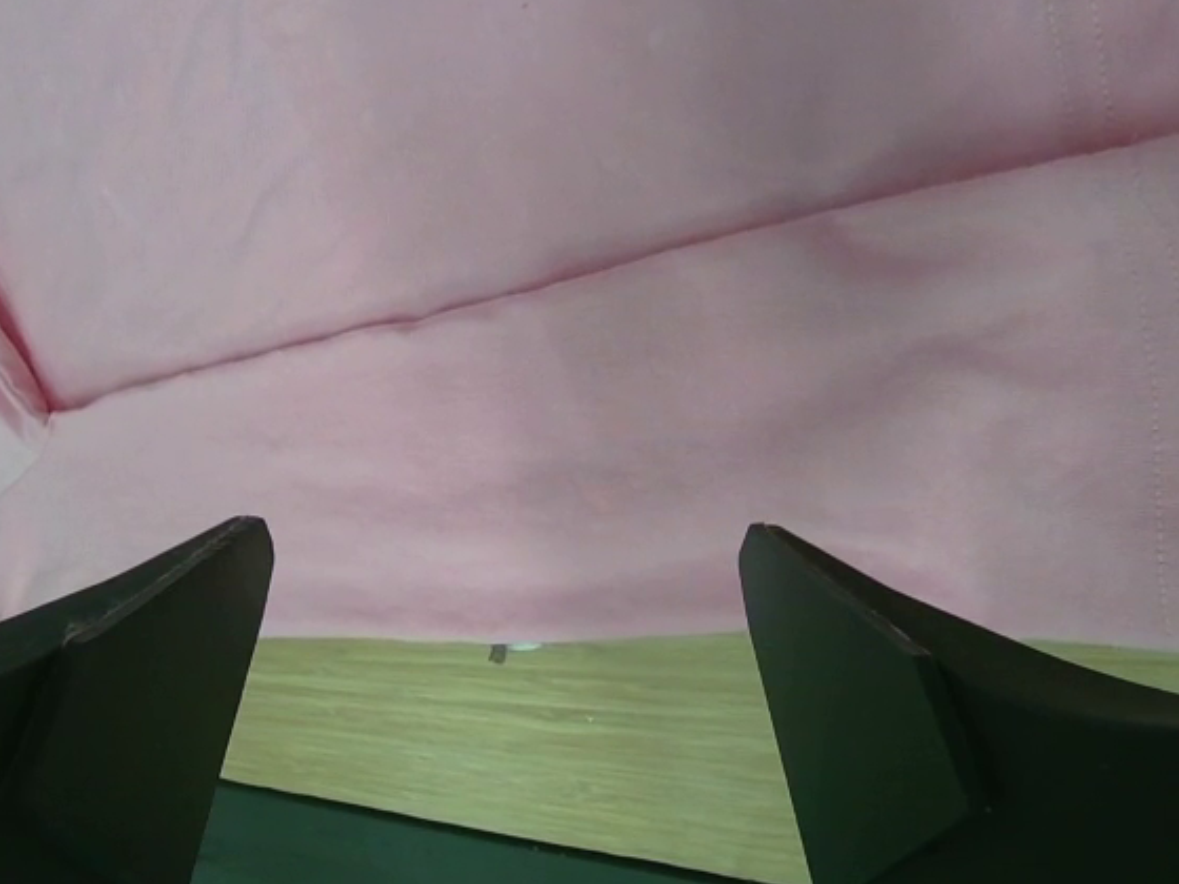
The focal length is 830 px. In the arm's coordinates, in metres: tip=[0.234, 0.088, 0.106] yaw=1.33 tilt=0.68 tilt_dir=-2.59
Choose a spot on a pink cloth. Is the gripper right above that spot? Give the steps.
Pink cloth: at (523, 264)
Where the gripper would land: (676, 381)
Gap right in the picture ≈ -0.048 m
Gap up in the picture ≈ 0.026 m
Picture right, in the arm's axes = (cos(yaw), sin(yaw)) = (cos(1.33), sin(1.33)) = (0.238, 0.971)
Picture up, in the arm's axes = (-sin(yaw), cos(yaw)) = (-0.971, 0.238)
Move = gap right * picture right + gap up * picture up = -0.048 * (0.238, 0.971) + 0.026 * (-0.971, 0.238) = (-0.037, -0.040) m
Target = tip + move = (0.234, 0.088) + (-0.037, -0.040) = (0.197, 0.048) m
Length of the move = sqrt((-0.037)^2 + (-0.040)^2) = 0.054 m
Lined up (within 0.02 m)? 0.054 >= 0.02, so no
